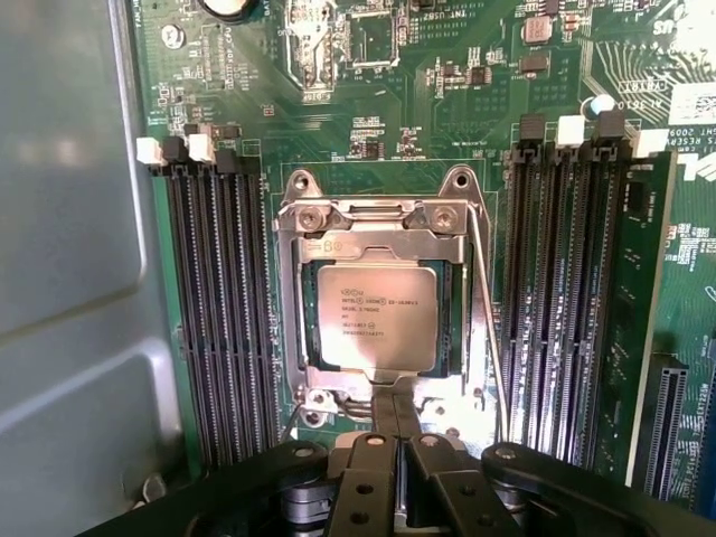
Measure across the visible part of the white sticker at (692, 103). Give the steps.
Real span ≈ 1.1 cm
Edges: (692, 84), (692, 124)
Span in the image = 124 - 84 = 40 px
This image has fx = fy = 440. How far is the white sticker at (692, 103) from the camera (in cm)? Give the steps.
Depth = focal length · real span / span in the image = 440 · 1.1 / 40 = 12.1 cm
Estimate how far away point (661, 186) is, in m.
0.109
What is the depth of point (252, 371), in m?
0.184
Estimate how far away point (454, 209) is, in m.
0.145
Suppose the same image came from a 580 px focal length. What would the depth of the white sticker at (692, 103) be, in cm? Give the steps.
Depth = focal length · real span / span in the image = 580 · 1.1 / 40 = 15.9 cm
